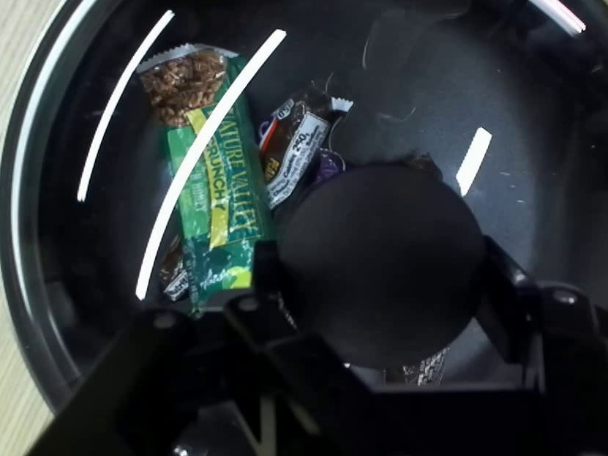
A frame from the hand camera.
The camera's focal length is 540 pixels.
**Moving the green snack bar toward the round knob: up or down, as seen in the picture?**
down

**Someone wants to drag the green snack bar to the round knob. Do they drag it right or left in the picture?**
right

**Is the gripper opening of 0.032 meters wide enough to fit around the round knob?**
no

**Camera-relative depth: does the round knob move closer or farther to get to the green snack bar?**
farther

